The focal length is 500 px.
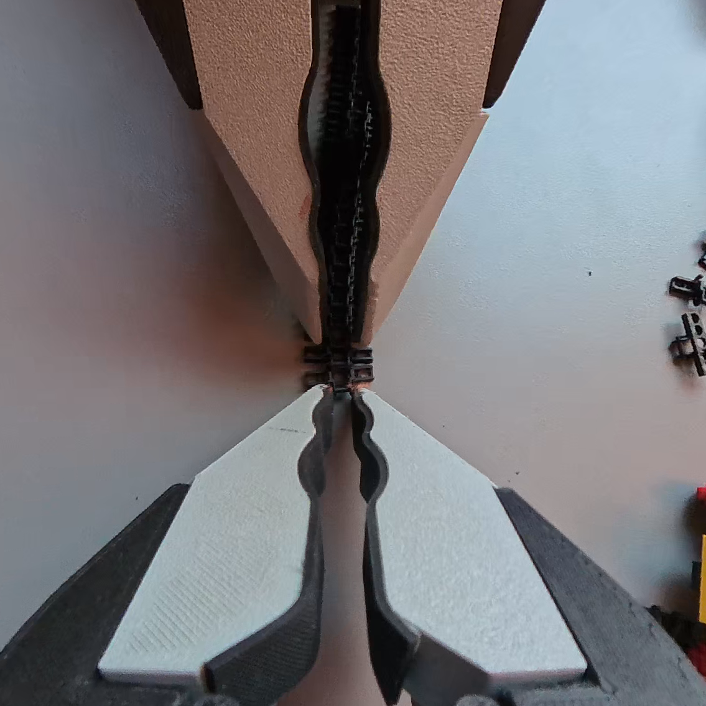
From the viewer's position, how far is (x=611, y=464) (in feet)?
0.514

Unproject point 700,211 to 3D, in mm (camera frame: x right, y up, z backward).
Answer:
(118, 46, -184)

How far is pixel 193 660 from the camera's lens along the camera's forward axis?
0.059 metres

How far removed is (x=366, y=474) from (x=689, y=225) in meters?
0.148

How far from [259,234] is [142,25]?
103 millimetres

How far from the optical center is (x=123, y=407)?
0.149 metres

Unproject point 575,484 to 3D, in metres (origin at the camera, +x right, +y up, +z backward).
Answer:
(0.070, -0.042, -0.154)

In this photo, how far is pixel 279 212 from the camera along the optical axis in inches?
4.84

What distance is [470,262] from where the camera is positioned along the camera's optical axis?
17.1cm

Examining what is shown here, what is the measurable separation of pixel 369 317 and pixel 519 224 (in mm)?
70

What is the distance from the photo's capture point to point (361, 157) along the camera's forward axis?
173 mm

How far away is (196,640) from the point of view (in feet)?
0.201

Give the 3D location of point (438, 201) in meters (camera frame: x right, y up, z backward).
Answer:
(0.020, 0.035, -0.128)

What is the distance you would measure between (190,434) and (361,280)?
6.8 centimetres

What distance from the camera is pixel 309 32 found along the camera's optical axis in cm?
11.0

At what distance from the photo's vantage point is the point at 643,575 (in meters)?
0.148
